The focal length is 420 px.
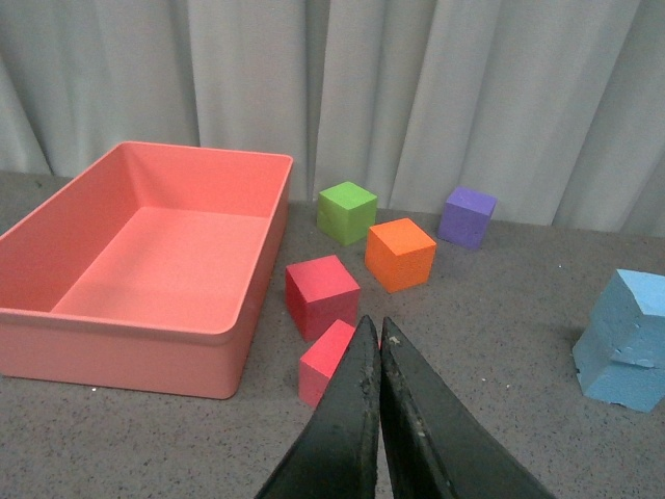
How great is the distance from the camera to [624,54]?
1.747 feet

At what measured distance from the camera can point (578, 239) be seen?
64.4cm

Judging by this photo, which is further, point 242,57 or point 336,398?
point 242,57

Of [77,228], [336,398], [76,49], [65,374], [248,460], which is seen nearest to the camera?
[336,398]

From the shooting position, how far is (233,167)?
1.918 ft

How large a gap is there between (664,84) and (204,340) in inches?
25.04

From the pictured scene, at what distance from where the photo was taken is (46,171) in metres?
0.703

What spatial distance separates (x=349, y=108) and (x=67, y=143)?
0.474 meters

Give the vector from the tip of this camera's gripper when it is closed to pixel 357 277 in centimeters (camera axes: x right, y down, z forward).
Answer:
(2.3, 0.9, 43.1)

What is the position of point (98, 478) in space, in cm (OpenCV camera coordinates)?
(-17.9, 17.1, 31.4)

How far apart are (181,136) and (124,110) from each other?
0.282 feet

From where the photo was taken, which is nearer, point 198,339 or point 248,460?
point 198,339

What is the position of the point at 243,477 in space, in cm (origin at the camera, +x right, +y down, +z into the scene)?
(-6.9, 17.3, 32.2)

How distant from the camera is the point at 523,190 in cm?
63.2

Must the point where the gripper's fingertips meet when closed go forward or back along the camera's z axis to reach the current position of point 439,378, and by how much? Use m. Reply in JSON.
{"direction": "back", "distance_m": 0.024}

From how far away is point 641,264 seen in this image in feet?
1.972

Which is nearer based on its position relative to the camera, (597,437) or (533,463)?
(533,463)

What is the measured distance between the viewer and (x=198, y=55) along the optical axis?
1.863ft

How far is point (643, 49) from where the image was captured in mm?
522

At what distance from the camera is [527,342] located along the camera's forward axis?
0.459 metres

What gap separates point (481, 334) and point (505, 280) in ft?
0.387

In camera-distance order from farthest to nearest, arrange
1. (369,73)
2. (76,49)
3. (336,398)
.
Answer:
(76,49), (369,73), (336,398)

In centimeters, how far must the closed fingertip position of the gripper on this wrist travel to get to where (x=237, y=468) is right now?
28.4

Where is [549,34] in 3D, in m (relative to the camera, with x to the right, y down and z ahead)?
(0.270, -0.274, 0.509)

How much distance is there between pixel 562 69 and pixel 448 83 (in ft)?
0.471

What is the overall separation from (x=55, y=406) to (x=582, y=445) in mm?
465

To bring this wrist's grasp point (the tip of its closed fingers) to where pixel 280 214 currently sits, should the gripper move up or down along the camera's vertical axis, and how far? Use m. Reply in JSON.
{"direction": "up", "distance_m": 0.069}
